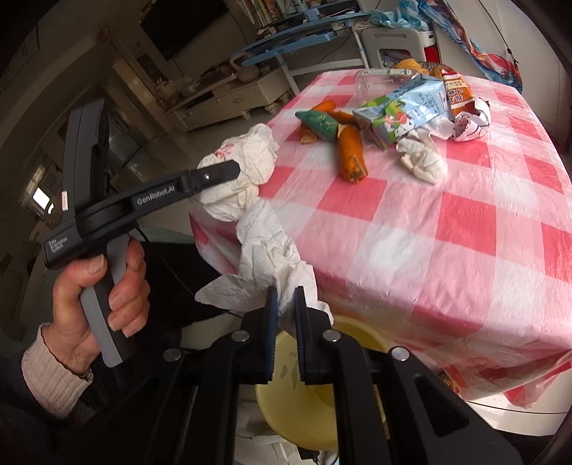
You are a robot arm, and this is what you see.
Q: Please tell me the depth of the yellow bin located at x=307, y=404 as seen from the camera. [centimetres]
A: Around 36.1 centimeters
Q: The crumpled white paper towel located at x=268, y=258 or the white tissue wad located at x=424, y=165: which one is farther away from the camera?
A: The white tissue wad
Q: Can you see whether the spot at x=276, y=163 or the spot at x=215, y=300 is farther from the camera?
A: The spot at x=276, y=163
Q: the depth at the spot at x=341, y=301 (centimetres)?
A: Around 20.6 centimeters
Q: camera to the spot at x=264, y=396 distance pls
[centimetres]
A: Around 27.8 centimeters
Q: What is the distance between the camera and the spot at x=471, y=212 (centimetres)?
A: Around 13.2 centimeters
